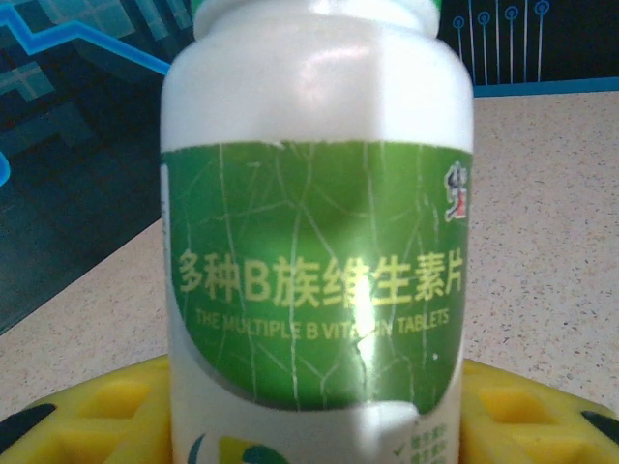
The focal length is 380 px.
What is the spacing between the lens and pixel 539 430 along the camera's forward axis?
5.7cm

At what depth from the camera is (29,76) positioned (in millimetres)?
422

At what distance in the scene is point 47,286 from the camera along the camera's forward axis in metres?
0.469

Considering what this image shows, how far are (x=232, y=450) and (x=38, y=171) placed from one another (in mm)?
512

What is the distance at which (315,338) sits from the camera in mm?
46

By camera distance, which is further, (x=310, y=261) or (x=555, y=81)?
(x=555, y=81)

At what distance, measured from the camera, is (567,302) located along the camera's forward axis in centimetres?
24.8

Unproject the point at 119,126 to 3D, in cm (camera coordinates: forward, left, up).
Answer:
(49.9, 25.4, 14.1)

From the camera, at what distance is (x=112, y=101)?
48.9 centimetres

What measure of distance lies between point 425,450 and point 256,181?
4.4 centimetres

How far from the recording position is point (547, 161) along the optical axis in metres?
0.373

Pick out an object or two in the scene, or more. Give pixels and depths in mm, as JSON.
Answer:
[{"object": "white bottle", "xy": [314, 193], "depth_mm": 44}]

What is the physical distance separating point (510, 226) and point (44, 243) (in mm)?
517

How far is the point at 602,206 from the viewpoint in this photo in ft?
0.999

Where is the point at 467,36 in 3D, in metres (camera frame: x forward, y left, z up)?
(0.559, -0.237, 0.293)

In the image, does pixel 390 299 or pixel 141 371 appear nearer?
pixel 390 299

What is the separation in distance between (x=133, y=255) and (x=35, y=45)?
26.4cm
